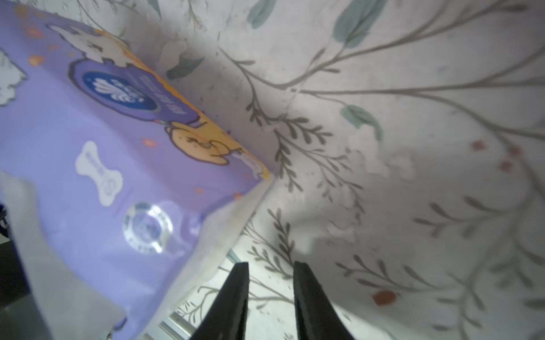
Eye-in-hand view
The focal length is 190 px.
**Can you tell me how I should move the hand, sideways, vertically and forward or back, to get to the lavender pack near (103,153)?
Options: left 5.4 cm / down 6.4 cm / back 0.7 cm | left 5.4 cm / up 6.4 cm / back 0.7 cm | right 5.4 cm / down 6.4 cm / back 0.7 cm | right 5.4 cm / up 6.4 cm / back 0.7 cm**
left 5.4 cm / up 6.4 cm / back 0.7 cm

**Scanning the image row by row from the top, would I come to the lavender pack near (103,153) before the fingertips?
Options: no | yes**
yes

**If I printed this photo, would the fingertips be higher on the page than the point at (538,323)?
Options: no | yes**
yes

